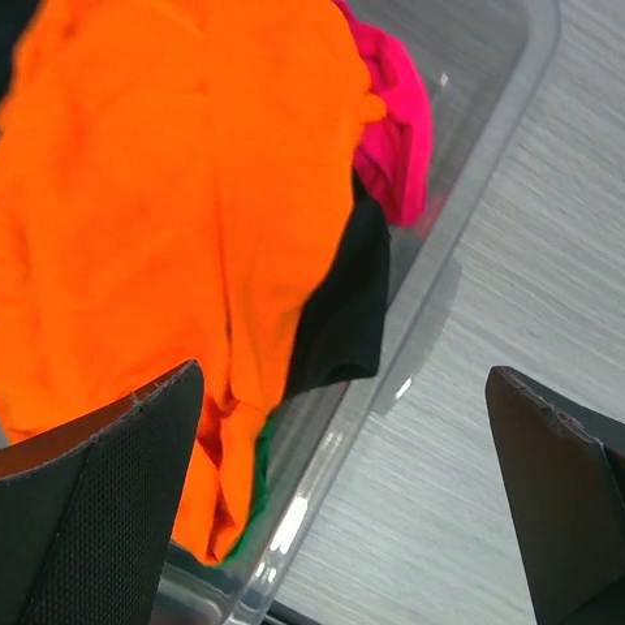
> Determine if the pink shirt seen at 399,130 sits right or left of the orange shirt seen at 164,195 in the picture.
right
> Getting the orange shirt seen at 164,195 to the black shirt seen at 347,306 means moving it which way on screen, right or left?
right
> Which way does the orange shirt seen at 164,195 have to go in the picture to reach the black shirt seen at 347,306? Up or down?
down
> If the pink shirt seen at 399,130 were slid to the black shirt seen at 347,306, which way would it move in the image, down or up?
down
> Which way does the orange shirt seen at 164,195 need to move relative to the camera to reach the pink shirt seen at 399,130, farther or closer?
farther
